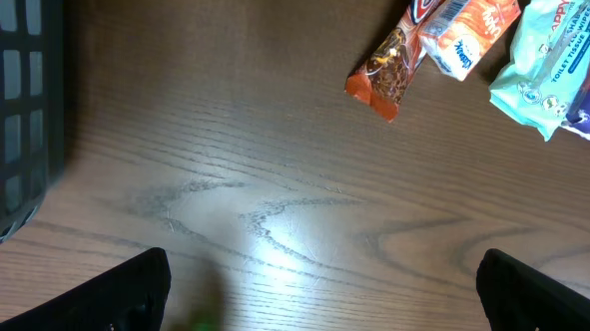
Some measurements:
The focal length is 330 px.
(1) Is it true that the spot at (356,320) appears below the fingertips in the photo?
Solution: Yes
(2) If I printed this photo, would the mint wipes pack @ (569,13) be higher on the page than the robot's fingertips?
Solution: Yes
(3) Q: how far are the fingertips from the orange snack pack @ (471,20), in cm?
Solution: Roughly 22.2 centimeters
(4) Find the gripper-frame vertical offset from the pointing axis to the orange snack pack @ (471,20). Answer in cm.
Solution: Up by 5.5 centimeters
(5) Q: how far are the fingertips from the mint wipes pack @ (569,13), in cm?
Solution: Roughly 28.4 centimeters
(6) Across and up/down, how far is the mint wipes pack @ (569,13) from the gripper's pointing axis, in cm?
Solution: Right by 19.2 centimeters, up by 5.9 centimeters
